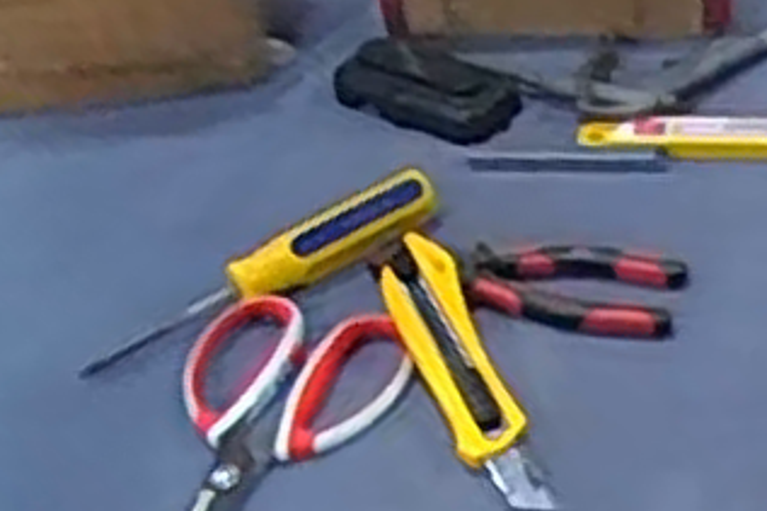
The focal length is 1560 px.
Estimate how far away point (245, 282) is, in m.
0.77
